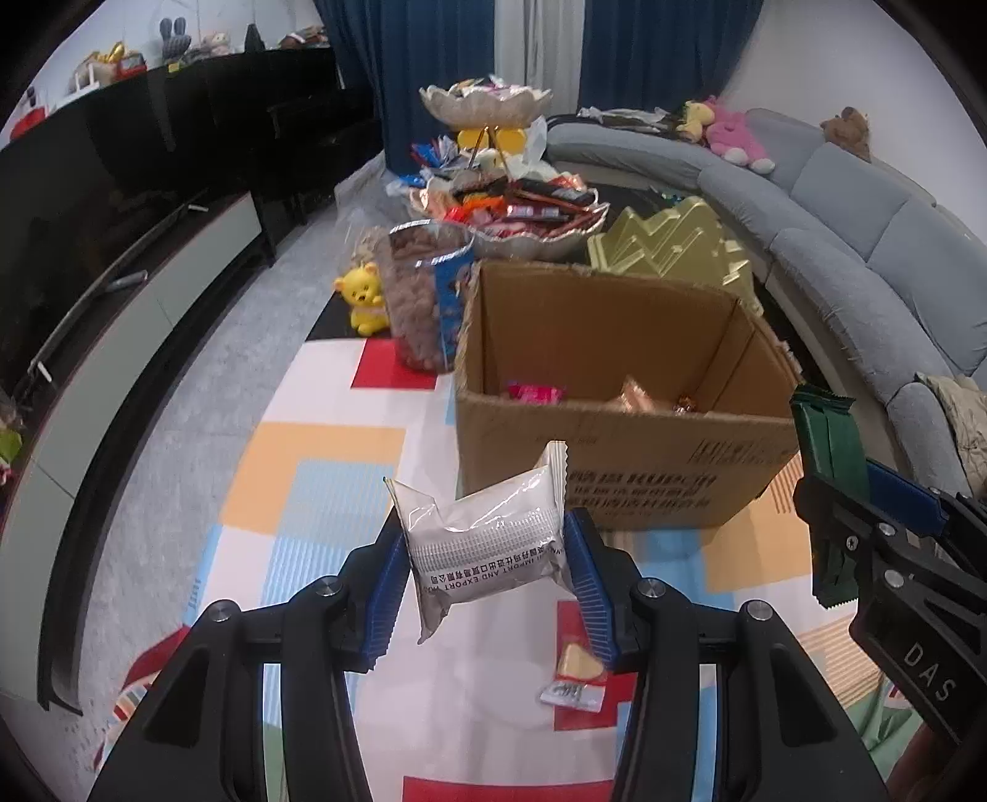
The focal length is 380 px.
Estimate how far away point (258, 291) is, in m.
1.32
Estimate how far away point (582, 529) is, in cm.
10.0
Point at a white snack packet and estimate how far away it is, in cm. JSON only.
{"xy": [491, 541], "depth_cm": 9.6}
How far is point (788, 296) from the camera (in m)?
0.92
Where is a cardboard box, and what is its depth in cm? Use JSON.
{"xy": [577, 329], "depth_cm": 31.4}
